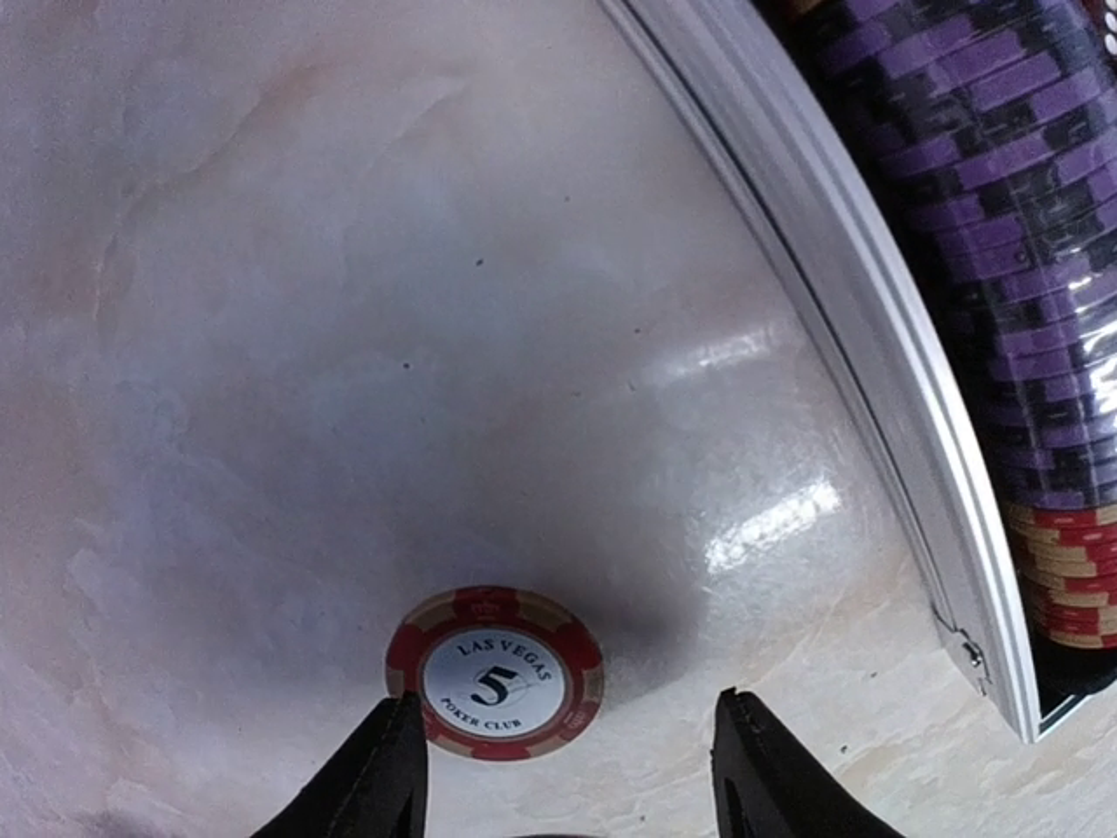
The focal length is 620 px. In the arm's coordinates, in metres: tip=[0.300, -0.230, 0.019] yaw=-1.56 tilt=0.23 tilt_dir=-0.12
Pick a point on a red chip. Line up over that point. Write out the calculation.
Red chip: at (507, 671)
Where the gripper would land: (566, 696)
Offset right in the picture ≈ -0.010 m
Offset up in the picture ≈ 0.006 m
Picture right, in the arm's axes = (cos(yaw), sin(yaw)) = (cos(-1.56), sin(-1.56)) = (0.011, -1.000)
Picture up, in the arm's axes = (-sin(yaw), cos(yaw)) = (1.000, 0.011)
Move = offset right × picture right + offset up × picture up = -0.010 × (0.011, -1.000) + 0.006 × (1.000, 0.011) = (0.006, 0.010) m
Goal = tip + move = (0.300, -0.230) + (0.006, 0.010) = (0.306, -0.220) m
Length of the move = √(0.006² + 0.010²) = 0.012 m
Already lined up (within 0.02 m)? 0.012 < 0.02, so yes
